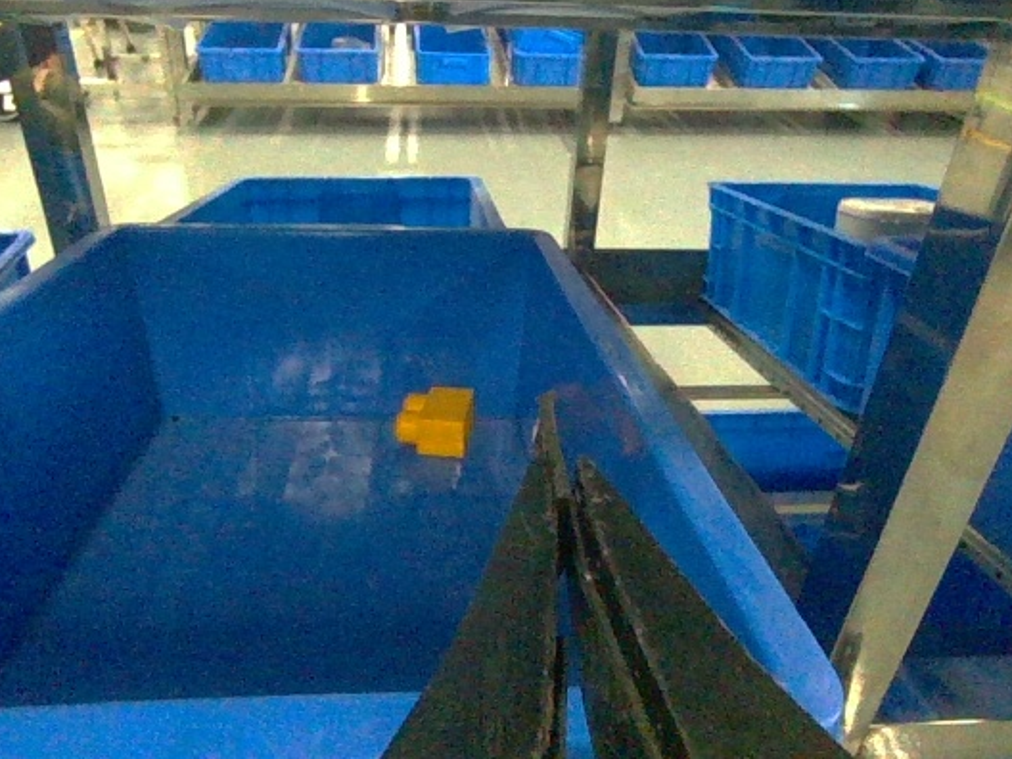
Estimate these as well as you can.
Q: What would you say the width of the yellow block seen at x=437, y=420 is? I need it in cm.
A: Best guess: 6.3 centimetres.
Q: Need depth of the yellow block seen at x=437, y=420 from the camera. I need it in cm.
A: It's about 61.0 centimetres away.
